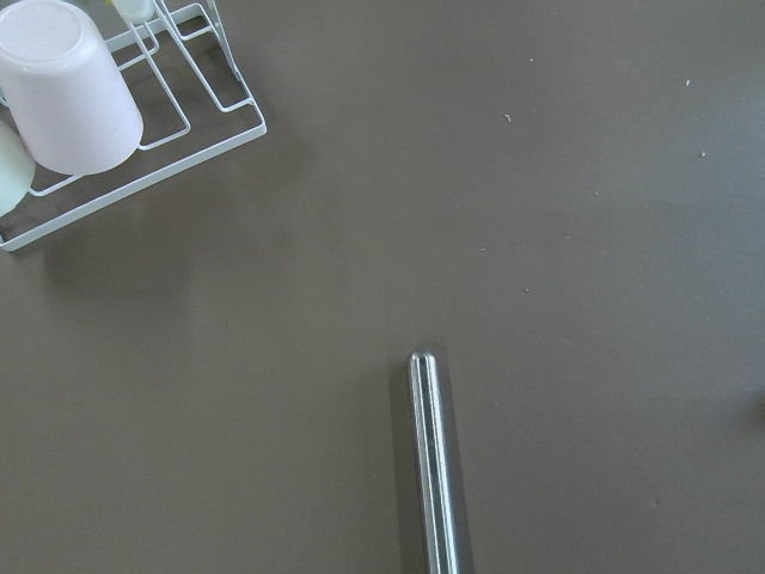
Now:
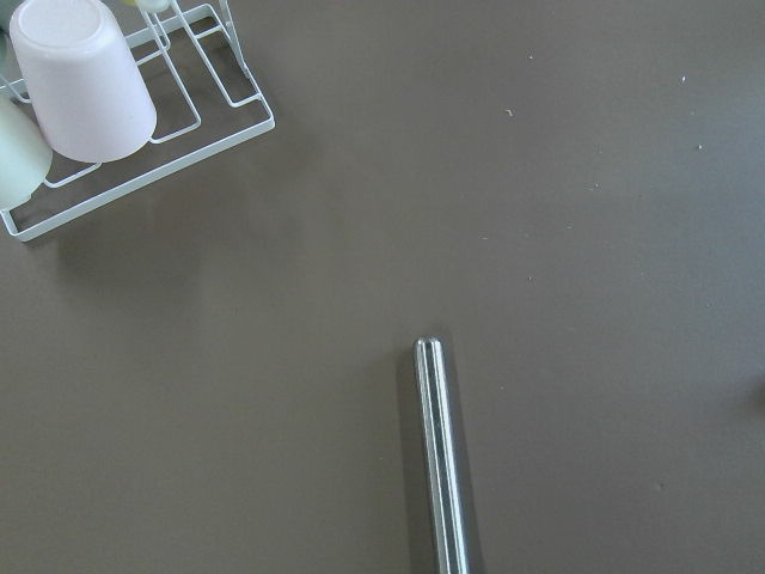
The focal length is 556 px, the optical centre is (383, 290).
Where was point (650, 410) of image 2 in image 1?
[647, 426]
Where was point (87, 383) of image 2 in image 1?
[75, 397]
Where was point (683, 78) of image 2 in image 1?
[687, 81]
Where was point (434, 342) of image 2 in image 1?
[428, 357]
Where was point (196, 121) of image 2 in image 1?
[185, 127]
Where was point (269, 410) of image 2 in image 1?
[260, 426]
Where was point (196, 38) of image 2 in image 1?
[183, 41]
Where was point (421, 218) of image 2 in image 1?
[416, 227]
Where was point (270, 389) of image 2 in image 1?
[261, 404]
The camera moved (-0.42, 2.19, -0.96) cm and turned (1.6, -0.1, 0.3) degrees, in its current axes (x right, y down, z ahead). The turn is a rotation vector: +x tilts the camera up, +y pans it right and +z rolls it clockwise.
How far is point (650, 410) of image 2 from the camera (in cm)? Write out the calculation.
In image 1: (647, 426)
Lens distortion: small
Without the rotation = (647, 426) rotated by (-1.6, 0.1, -0.3) degrees = (651, 441)
Disparity in y = 441 - 410 = 31 px
Pixels from centre = 441 - 290 = 151 px
Depth = (focal length × move down - pixels from centre × move ahead) / disparity = (556 × 2.19 - 151 × (-0.96)) / 31 = (1217.64 - (-144.96)) / 31 = 1362.6 / 31 = 44.0 cm
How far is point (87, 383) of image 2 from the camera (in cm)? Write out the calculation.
In image 1: (75, 397)
Lens distortion: small
Without the rotation = (75, 397) rotated by (-1.6, 0.1, -0.3) degrees = (75, 415)
Disparity in y = 415 - 383 = 32 px
Pixels from centre = 415 - 290 = 125 px
Depth = (focal length × move down - pixels from centre × move ahead) / disparity = (556 × 2.19 - 125 × (-0.96)) / 32 = (1217.64 - (-120)) / 32 = 1337.64 / 32 = 41.8 cm
